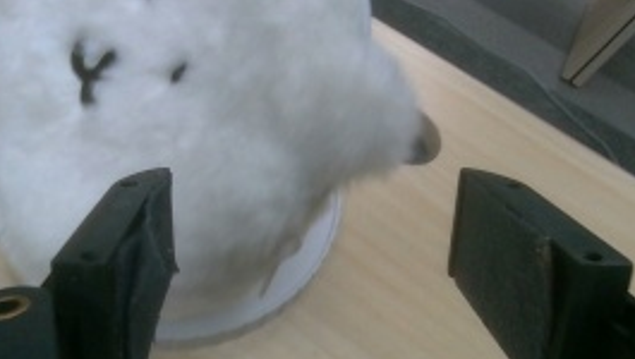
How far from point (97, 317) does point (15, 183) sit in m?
0.09

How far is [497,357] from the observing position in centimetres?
26.0

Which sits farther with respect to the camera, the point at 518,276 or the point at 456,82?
the point at 456,82

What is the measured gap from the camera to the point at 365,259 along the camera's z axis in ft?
0.88

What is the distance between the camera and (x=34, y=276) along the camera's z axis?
0.13 meters

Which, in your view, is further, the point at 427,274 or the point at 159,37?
the point at 427,274

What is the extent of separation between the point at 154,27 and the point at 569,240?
0.12 meters

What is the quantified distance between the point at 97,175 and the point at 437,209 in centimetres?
20.7

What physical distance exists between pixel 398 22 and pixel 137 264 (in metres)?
1.54

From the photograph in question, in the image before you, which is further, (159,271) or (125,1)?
(125,1)

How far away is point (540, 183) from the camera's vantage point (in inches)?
13.34

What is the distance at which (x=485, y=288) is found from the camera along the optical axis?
0.09m

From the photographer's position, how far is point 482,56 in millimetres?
1547

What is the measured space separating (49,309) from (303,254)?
182mm

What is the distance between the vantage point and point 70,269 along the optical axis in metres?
0.07

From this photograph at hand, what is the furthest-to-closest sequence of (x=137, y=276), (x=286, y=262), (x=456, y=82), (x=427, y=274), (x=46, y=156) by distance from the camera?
(x=456, y=82), (x=427, y=274), (x=286, y=262), (x=46, y=156), (x=137, y=276)

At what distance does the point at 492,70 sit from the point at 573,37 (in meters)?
0.42

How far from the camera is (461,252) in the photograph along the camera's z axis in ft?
0.34

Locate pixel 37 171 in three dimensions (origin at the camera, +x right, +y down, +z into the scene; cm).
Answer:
(-7.9, -0.2, 13.9)

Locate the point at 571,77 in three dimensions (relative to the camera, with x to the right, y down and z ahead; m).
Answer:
(0.731, -0.296, 1.579)

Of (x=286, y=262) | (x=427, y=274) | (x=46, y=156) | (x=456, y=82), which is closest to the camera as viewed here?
(x=46, y=156)

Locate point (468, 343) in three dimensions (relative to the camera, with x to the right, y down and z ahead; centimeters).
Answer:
(7.2, 7.9, 25.9)

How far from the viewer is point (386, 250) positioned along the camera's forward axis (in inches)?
10.80
